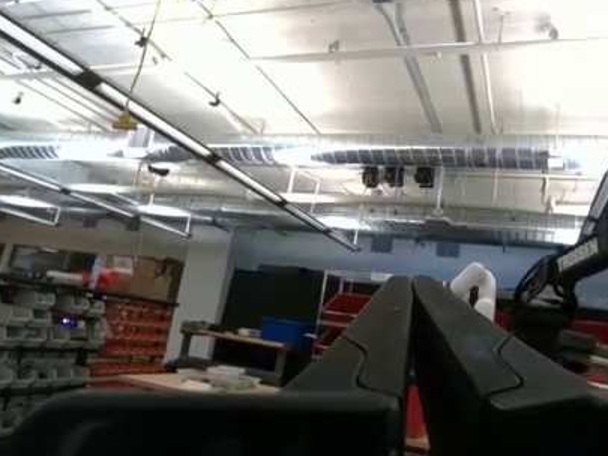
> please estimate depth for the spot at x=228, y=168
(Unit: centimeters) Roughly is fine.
532cm
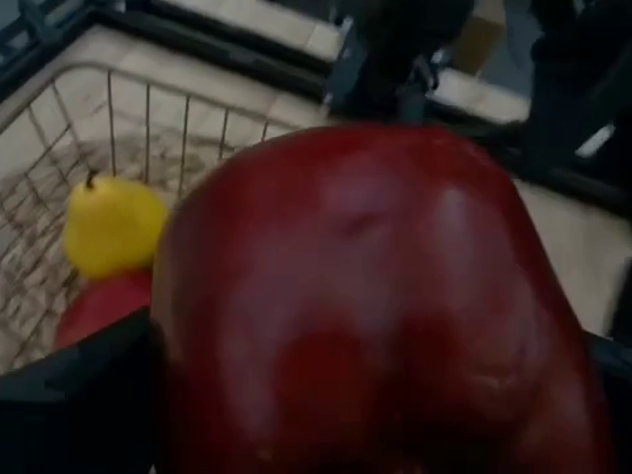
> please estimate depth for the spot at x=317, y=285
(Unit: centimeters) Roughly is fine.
6cm
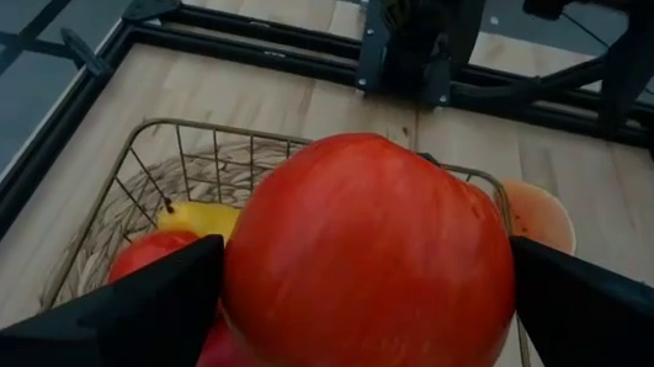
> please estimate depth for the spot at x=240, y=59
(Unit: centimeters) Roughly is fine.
53cm
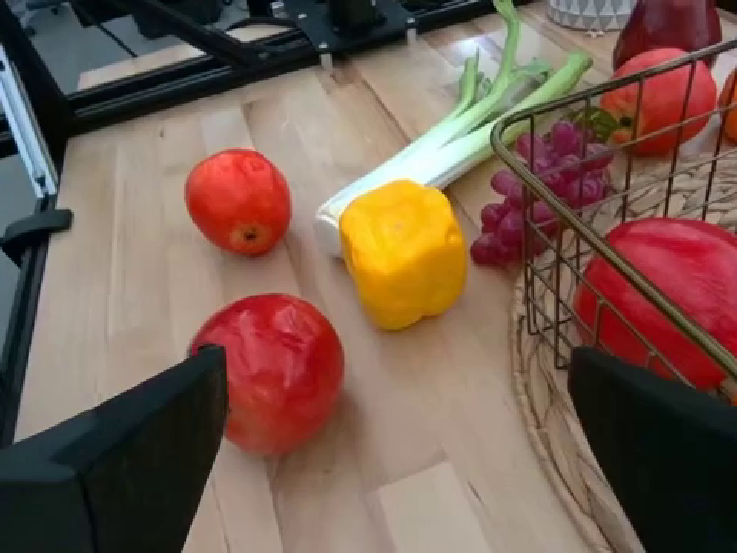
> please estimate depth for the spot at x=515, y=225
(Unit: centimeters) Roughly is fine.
31cm
